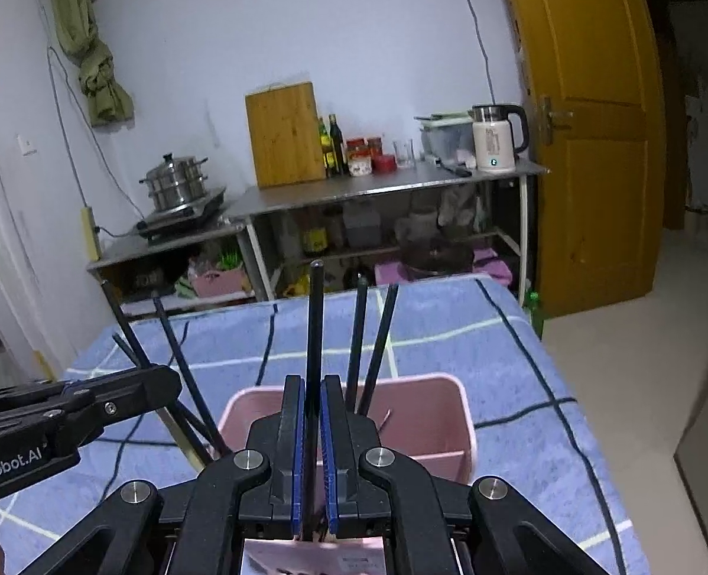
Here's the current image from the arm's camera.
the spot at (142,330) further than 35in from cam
No.
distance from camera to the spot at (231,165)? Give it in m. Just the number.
1.544
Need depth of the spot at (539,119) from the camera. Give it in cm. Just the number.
113.3
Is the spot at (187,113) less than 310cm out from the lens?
Yes.
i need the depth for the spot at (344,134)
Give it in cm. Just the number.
149.7
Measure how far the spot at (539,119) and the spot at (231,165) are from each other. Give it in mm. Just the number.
1330
